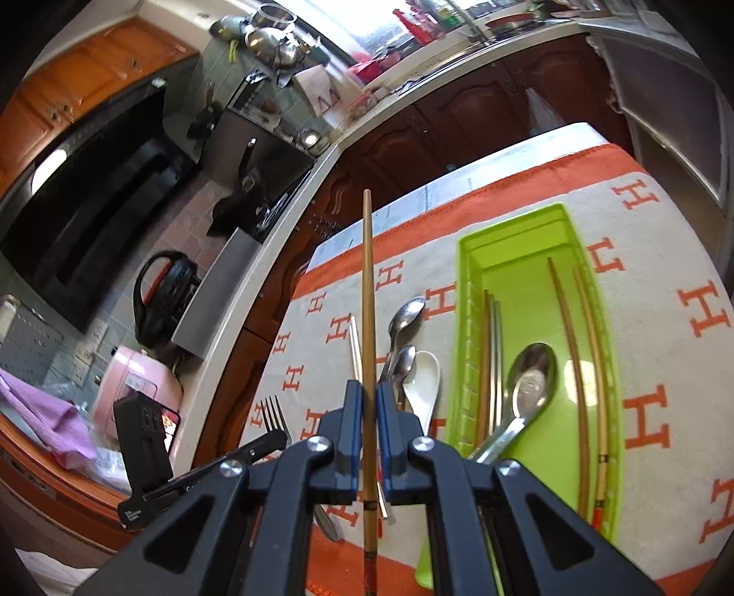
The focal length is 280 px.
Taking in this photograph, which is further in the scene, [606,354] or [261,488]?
[606,354]

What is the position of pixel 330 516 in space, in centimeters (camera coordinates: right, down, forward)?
(-3.9, 21.2, 24.1)

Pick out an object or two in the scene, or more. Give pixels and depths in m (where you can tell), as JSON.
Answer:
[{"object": "black kettle", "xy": [167, 298], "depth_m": 0.617}, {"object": "metal spoon", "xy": [532, 380], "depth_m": 0.177}, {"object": "bamboo chopstick", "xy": [368, 294]}, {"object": "pink appliance", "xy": [137, 386]}, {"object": "green tray", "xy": [472, 257], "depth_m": 0.271}]

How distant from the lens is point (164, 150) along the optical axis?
85.1cm

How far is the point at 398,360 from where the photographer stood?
0.289 metres

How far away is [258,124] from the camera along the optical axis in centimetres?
79.5

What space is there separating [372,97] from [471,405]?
54.65 inches

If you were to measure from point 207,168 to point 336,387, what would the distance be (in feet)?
4.110

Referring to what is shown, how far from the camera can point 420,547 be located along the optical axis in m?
0.167

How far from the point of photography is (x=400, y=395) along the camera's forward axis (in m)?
0.269

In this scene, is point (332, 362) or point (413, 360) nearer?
point (413, 360)

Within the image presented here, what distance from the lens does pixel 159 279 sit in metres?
0.627

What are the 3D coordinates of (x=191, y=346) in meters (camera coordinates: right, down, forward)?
(-0.393, 0.068, 0.532)

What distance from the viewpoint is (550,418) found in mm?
163

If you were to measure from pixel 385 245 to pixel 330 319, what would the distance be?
0.498 feet

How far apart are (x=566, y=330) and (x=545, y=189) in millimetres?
200

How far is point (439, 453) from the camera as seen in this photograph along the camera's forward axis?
0.073m
